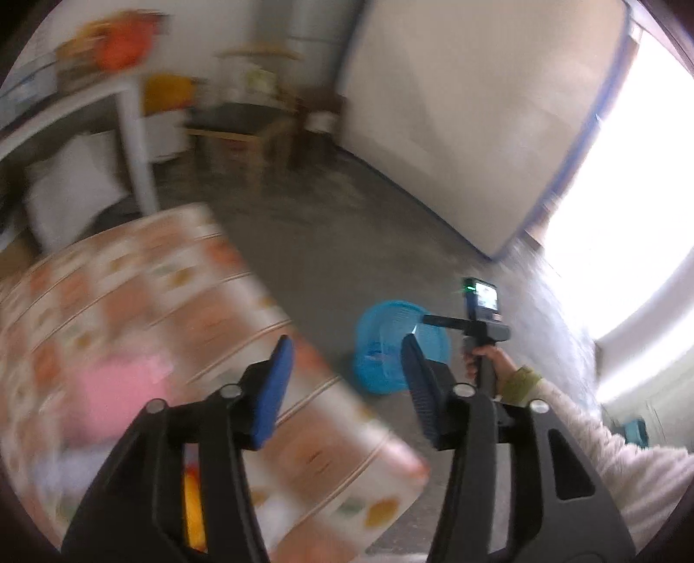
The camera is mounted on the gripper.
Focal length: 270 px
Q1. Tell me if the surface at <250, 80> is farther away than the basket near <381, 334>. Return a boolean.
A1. true

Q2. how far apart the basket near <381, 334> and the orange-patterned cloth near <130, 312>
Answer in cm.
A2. Approximately 67.2 cm.

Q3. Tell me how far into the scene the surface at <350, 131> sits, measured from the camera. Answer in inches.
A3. It's 62.7 in away.

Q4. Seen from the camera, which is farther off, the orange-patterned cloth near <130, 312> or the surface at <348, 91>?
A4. My answer is the surface at <348, 91>.

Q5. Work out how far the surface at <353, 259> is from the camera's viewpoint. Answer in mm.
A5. Maybe 1093 mm.

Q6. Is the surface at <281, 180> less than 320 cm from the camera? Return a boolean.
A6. true

